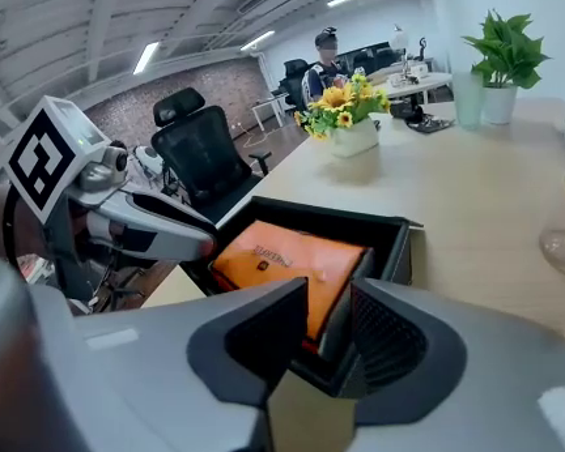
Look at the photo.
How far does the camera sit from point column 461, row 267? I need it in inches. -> About 6.4 inches.
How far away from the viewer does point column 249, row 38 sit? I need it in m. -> About 3.958 metres.
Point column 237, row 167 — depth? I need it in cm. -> About 140.4 centimetres.
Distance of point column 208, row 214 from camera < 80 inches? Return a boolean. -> True
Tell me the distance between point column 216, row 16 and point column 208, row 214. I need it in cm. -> About 422.8 centimetres.
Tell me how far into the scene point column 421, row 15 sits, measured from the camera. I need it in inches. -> About 75.0 inches.
